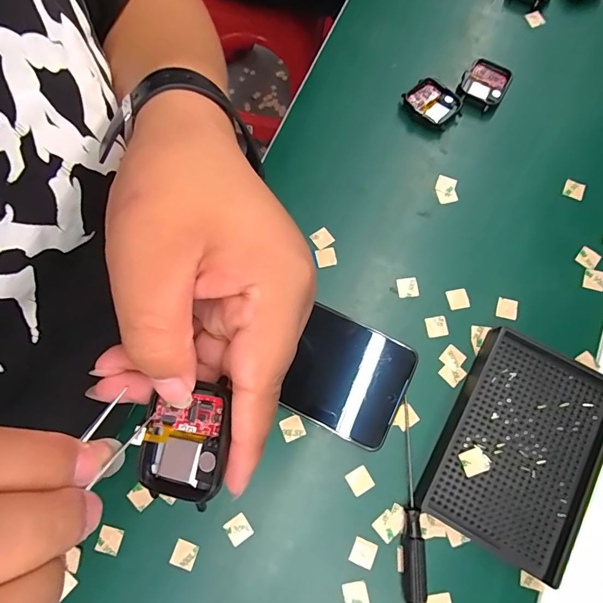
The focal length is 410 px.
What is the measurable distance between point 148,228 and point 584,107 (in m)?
0.401

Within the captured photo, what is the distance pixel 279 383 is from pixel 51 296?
0.154 metres

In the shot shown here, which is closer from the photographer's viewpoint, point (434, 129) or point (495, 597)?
point (495, 597)

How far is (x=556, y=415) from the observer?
0.906 feet

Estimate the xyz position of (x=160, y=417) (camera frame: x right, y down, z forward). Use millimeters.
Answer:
(-57, 46, 163)

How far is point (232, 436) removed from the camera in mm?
150

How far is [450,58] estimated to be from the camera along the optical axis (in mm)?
375

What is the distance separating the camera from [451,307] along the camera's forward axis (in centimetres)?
31.1

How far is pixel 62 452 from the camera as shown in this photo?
0.127 m

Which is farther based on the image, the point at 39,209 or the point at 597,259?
the point at 597,259

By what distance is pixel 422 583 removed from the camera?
0.253 metres

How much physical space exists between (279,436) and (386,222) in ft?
0.609

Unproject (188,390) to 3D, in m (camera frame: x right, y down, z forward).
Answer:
(-0.043, 0.034, 0.156)

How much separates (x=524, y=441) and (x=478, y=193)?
0.196 meters

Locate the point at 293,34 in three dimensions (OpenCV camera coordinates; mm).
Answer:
(-14, -473, 717)

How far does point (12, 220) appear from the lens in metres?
0.188

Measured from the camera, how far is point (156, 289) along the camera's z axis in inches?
5.25

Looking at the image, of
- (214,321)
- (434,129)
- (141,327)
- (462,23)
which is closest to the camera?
(141,327)

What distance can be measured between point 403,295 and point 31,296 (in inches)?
9.60

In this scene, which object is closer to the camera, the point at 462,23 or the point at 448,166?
the point at 448,166

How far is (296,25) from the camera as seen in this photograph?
2.312 feet

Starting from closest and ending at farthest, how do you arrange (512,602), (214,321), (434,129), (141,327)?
1. (141,327)
2. (214,321)
3. (512,602)
4. (434,129)

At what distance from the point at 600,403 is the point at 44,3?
0.391 meters
